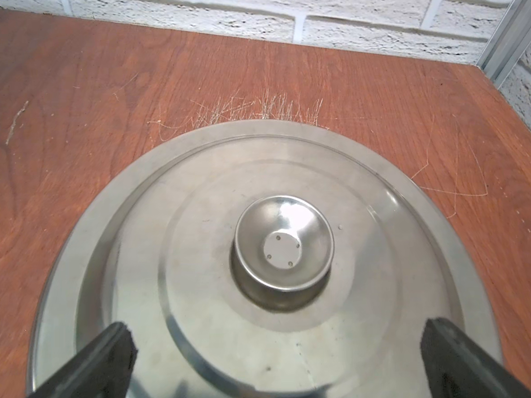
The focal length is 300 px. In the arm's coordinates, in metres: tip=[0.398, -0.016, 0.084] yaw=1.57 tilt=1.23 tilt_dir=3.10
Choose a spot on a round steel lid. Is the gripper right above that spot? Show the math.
Round steel lid: pixel (278, 349)
Where the gripper would land: (272, 378)
Gap right in the picture: about 0.002 m
Gap up in the picture: about 0.010 m
Picture right, in the arm's axes = (cos(yaw), sin(yaw)) = (cos(1.57), sin(1.57)) = (0.001, 1.000)
Picture up, in the arm's axes = (-sin(yaw), cos(yaw)) = (-1.000, 0.001)
Move = gap right * picture right + gap up * picture up = 0.002 * (0.001, 1.000) + 0.010 * (-1.000, 0.001) = (-0.010, 0.002) m
New position = tip + move = (0.398, -0.016) + (-0.010, 0.002) = (0.388, -0.014) m
Distance to move = sqrt((-0.010)^2 + 0.002^2) = 0.010 m
Lined up (within 0.02 m)? 0.010 < 0.02, so yes
